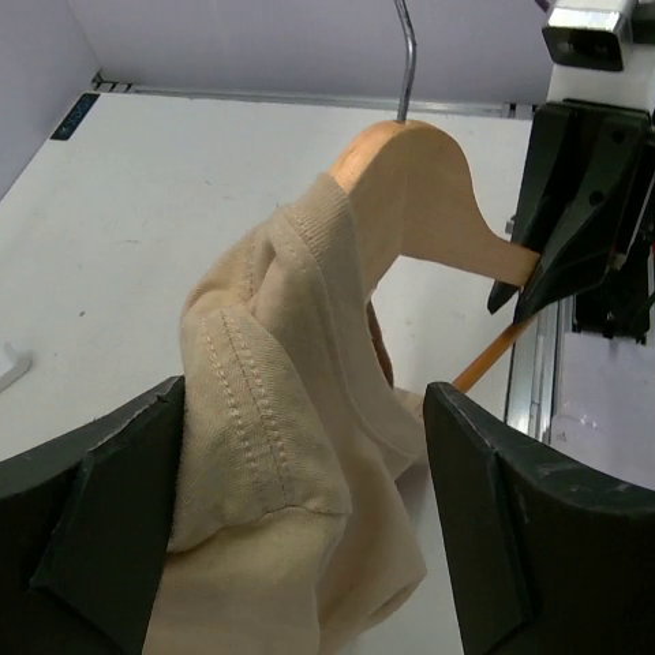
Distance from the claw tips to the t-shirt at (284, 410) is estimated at 17 mm.
